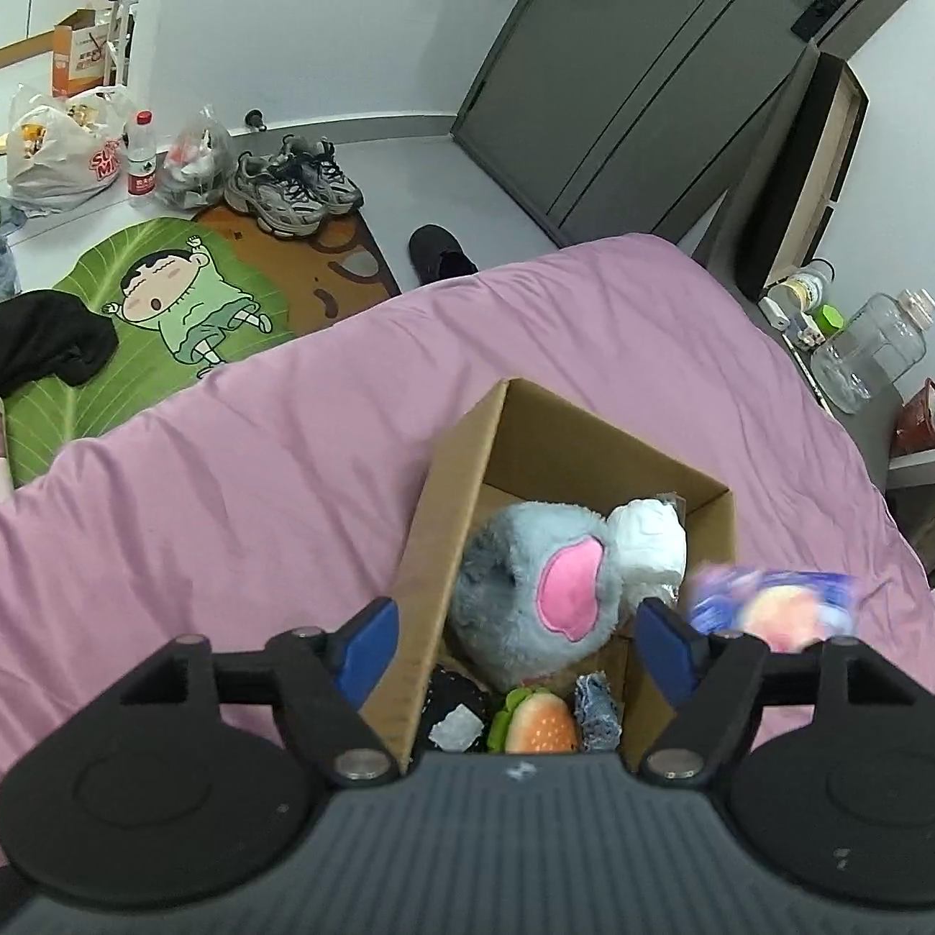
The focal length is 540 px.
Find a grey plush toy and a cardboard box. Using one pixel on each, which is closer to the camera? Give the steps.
Grey plush toy: pixel (539, 582), depth ≈ 23.6 cm
Cardboard box: pixel (523, 443), depth ≈ 30.4 cm
Depths: 23.6 < 30.4
Closer: grey plush toy
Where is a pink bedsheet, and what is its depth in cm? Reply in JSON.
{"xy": [251, 508], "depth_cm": 26.7}
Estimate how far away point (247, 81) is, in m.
0.82
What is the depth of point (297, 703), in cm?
7.2
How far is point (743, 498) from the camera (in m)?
0.45
